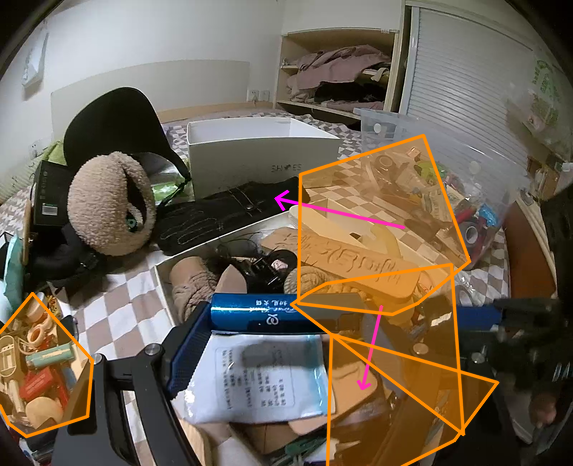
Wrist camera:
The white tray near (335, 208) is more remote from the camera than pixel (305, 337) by 0.189 m.
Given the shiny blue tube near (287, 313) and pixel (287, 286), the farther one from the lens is pixel (287, 286).
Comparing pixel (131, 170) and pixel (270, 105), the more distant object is pixel (270, 105).
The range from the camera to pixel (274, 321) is 0.103 m.
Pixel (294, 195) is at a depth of 0.378 m.
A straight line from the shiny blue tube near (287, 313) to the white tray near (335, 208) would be 0.257 m long.
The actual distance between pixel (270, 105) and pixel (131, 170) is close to 1.361 m.
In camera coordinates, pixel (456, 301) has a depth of 0.167 m.
